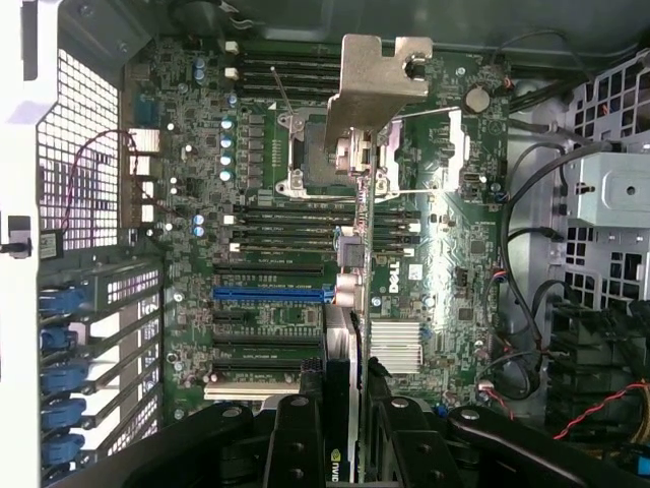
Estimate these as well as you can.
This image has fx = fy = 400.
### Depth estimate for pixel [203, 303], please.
~33.3cm

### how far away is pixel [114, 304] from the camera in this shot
~24.4cm

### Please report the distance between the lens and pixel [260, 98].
~32.4cm

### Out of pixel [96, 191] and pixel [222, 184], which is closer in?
Pixel [96, 191]

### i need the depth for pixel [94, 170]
~25.5cm

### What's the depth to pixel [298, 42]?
~32.2cm

